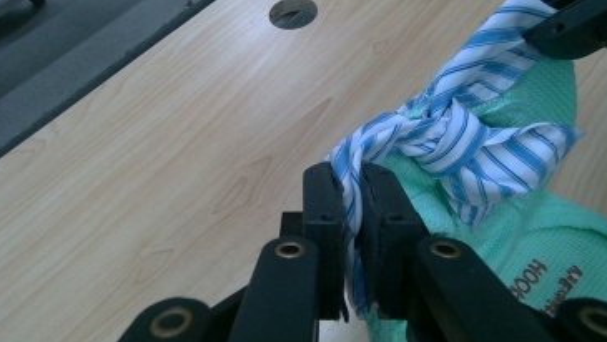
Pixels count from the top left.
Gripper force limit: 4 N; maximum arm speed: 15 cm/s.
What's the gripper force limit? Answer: The gripper force limit is 4 N.
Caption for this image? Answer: A black gripper holds a knotted blue and white striped cloth above a wood-grain surface.
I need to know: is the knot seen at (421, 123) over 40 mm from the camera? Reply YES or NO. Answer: YES.
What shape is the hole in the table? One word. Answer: Round
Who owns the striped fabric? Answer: The photo doesn't show who owns the striped fabric, so I can't tell.
